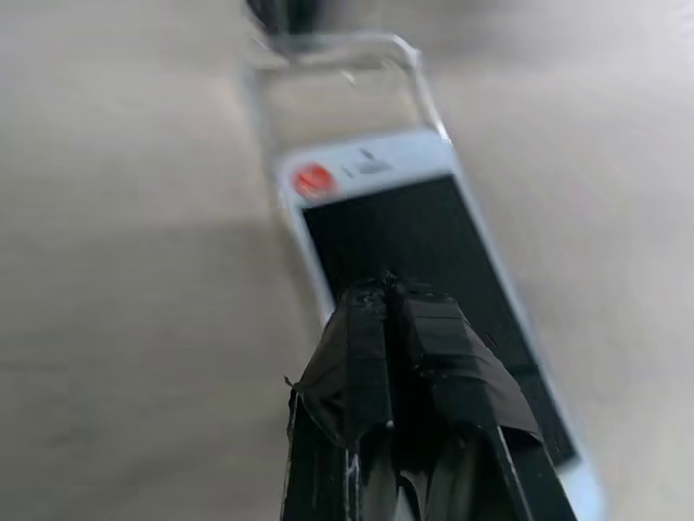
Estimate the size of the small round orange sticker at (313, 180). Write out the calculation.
Real span ≈ 1.2 cm
Edges: (295, 190), (330, 172)
Span in pixels = √((330 − 295)² + (190 − 172)²) = 39 px
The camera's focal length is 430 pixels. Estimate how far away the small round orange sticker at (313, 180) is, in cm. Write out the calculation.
Distance from the camera = focal length × real span / span in pixels = 430 × 1.2 / 39 = 13.2 cm
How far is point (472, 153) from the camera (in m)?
0.145
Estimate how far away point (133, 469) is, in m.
0.093
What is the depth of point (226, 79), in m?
0.123
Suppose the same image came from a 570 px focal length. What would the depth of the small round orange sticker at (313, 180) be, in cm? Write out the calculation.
Distance from the camera = focal length × real span / span in pixels = 570 × 1.2 / 39 = 17.5 cm
